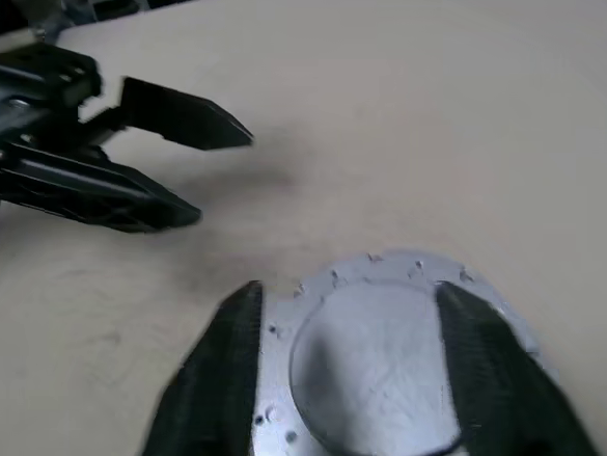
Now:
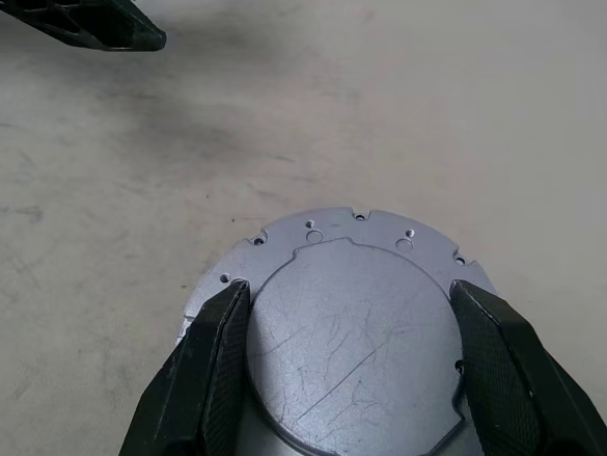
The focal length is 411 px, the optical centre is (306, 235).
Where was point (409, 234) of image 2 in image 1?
moved
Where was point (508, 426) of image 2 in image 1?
on the gripper
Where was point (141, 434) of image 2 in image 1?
on the gripper
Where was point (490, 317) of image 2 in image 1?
on the gripper
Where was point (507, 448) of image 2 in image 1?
on the gripper
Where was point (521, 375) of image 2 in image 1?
on the gripper
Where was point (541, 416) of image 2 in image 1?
on the gripper
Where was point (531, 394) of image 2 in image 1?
on the gripper
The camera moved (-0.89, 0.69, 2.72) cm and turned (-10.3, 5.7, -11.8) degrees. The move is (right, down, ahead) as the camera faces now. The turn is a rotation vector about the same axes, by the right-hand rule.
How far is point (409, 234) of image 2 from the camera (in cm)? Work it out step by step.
Same point in image 1: it moved, so can't triangulate
Estimated depth ≈ 11.7 cm
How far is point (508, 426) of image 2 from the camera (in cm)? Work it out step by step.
Same point in image 1: it moves with the camera, so can't triangulate
Estimated depth ≈ 7.2 cm
